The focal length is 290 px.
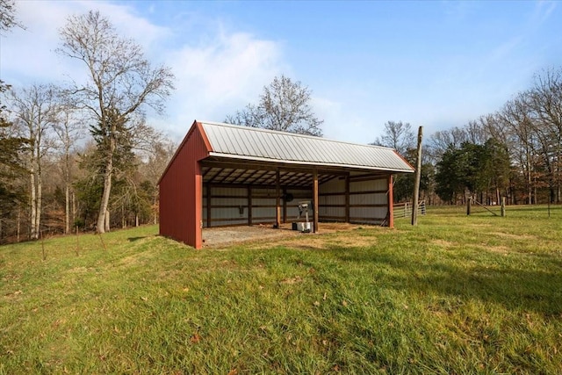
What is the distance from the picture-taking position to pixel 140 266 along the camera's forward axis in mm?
7234

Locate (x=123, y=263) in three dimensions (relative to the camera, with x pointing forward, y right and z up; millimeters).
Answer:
(8172, -4440, -2127)

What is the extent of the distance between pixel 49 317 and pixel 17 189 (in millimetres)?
22842

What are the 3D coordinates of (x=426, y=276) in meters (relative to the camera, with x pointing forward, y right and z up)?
(4.87, 2.44, -1.49)

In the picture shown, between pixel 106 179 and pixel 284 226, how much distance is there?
14.3 m

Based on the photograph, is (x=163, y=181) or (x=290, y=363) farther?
(x=163, y=181)

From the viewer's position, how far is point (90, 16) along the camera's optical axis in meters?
19.9

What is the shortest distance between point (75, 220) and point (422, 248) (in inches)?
1267

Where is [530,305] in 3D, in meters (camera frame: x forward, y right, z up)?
(3.67, 3.16, -1.49)

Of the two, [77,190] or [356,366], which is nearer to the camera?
[356,366]

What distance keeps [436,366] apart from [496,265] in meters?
3.83

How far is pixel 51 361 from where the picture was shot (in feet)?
10.8

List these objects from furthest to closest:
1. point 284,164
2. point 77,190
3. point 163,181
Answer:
1. point 77,190
2. point 163,181
3. point 284,164

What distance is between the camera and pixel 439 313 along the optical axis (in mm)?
3586

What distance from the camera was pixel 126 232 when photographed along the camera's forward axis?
2078 cm

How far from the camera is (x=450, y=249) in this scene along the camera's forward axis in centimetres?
704

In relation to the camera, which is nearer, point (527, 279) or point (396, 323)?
point (396, 323)

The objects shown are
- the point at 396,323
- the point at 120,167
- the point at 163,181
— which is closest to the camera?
the point at 396,323

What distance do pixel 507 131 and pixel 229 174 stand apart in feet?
119

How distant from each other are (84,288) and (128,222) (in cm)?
3157

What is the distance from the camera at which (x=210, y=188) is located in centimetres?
1572

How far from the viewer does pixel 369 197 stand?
15.3 meters

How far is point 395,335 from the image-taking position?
10.4 feet
